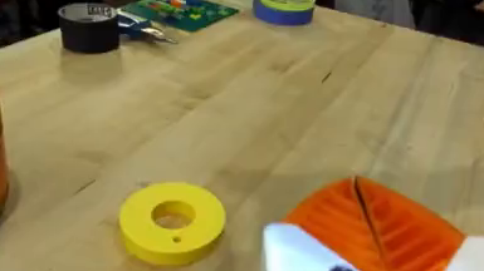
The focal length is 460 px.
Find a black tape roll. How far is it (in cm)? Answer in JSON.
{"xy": [88, 19], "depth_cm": 66.3}
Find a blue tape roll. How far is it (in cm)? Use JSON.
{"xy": [280, 18], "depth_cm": 85.9}
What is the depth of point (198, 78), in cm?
64.4
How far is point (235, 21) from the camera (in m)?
0.85
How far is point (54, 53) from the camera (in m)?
0.67
